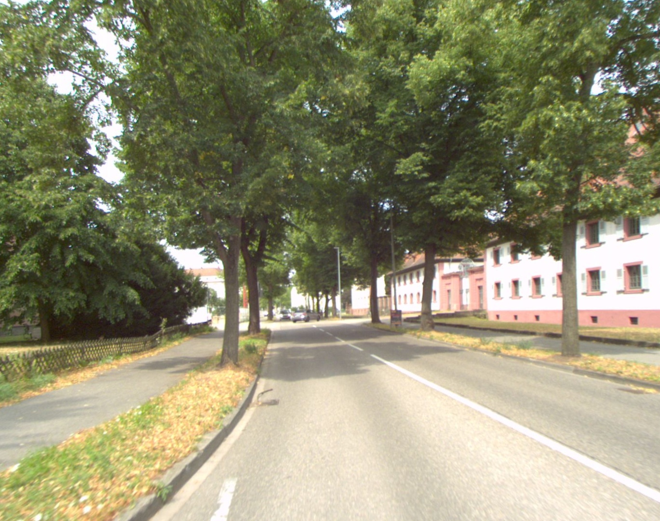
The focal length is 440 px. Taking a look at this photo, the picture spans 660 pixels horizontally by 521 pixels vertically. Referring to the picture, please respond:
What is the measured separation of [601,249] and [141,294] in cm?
2695

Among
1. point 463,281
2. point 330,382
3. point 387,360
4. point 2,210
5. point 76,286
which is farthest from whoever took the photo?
point 463,281

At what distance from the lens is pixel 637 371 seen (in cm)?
940

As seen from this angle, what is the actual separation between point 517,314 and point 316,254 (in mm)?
27814

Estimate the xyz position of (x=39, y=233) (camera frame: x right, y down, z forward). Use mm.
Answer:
(-12831, -1094, 19810)

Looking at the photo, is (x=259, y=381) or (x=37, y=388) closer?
(x=37, y=388)

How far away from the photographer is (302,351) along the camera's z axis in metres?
16.9

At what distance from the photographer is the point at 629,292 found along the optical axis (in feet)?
81.1

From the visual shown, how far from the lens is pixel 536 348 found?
15617 mm

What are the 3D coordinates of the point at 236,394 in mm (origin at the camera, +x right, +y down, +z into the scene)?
(-1711, 2468, 7823)

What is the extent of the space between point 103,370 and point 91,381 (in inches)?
55.7

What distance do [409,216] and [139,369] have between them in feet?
54.2

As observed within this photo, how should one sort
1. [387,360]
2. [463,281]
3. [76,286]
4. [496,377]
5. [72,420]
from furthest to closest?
[463,281] → [76,286] → [387,360] → [496,377] → [72,420]

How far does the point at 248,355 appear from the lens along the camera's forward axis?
564 inches

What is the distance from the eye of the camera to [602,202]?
10.2m

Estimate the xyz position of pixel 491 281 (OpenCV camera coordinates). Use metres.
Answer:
(15.11, 2.08, 40.86)

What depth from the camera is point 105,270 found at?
826 inches

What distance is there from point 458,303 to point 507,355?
37.5m

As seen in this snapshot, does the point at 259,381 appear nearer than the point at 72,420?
No

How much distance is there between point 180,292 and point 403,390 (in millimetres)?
22144

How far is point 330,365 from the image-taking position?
12.5 m

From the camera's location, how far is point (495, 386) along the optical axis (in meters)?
9.25

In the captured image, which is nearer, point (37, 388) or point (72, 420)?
point (72, 420)
